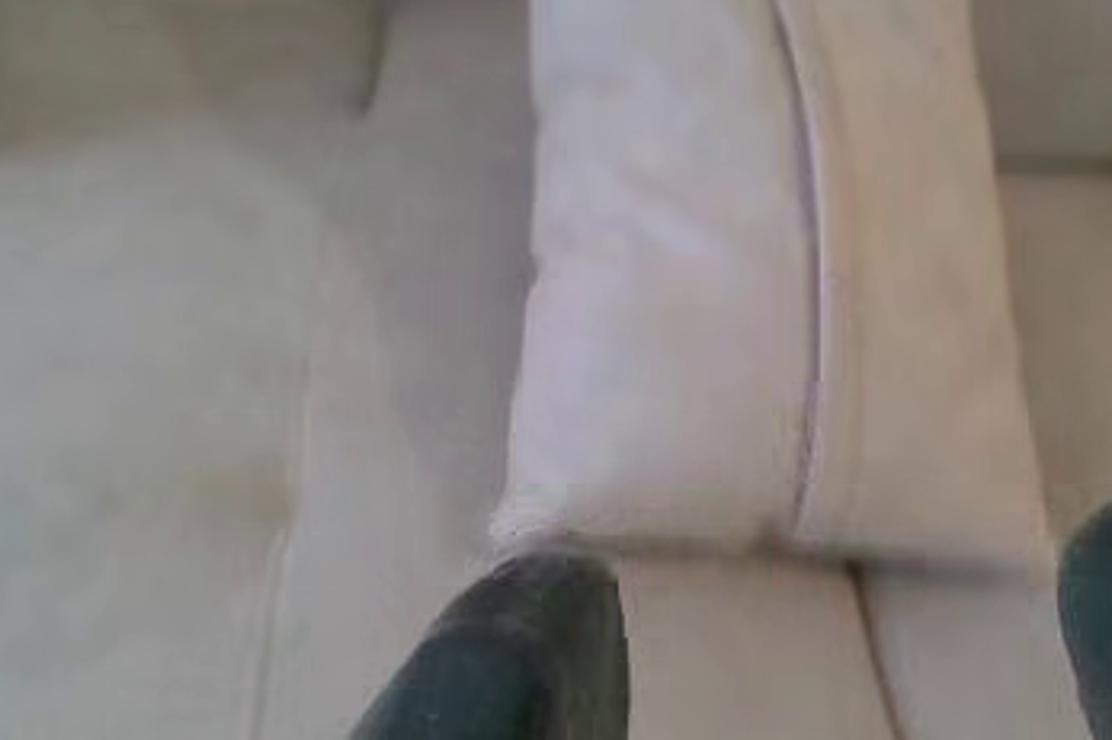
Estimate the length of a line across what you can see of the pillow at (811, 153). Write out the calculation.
Physical span ≈ 24.4 cm
Opposite edges: (541, 141), (989, 162)
Apparent span = √((989 − 541)² + (162 − 141)²) = 448 px
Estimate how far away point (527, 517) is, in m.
0.605
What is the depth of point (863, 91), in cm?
67.1
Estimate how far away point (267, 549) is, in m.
0.637
